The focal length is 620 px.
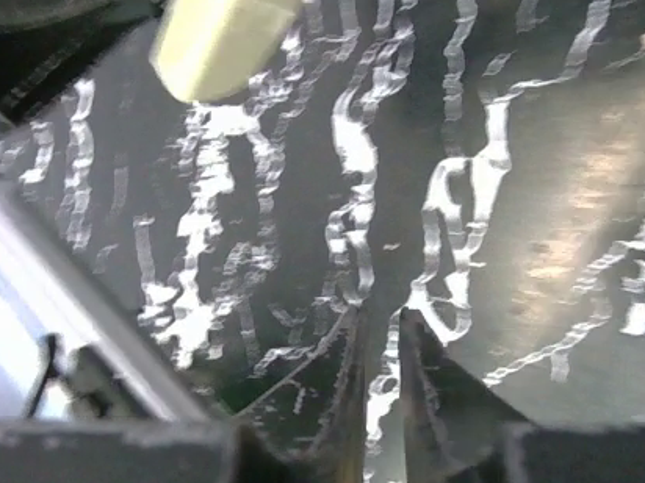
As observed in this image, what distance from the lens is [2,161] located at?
19.53 inches

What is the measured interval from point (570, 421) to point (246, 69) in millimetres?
142

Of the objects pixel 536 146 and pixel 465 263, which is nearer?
pixel 536 146

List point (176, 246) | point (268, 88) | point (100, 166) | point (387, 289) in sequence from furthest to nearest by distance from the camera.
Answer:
point (100, 166), point (176, 246), point (268, 88), point (387, 289)

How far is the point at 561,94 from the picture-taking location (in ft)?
0.624

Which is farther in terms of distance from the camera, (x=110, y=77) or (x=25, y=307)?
(x=25, y=307)

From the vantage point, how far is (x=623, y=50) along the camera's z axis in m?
0.175

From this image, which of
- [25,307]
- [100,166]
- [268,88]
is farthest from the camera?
[25,307]

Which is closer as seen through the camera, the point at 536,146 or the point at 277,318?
the point at 536,146

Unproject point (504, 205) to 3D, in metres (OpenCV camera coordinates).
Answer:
(0.064, -0.013, 0.210)

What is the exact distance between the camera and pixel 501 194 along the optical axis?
211 mm

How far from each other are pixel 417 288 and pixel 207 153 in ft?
0.456

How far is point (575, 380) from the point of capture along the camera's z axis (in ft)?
0.664

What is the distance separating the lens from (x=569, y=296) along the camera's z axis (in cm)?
19.9

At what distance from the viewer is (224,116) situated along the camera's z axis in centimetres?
30.7

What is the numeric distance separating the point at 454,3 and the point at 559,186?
0.075 metres

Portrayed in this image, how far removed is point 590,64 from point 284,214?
153 mm

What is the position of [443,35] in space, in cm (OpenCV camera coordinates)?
(4.4, -7.4, 21.7)

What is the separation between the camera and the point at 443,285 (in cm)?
23.4

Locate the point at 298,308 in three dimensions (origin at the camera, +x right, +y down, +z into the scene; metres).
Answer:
(-0.011, 0.032, 0.293)

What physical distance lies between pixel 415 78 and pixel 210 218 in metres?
0.144

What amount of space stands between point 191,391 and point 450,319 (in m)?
0.194

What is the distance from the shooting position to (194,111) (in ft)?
1.057
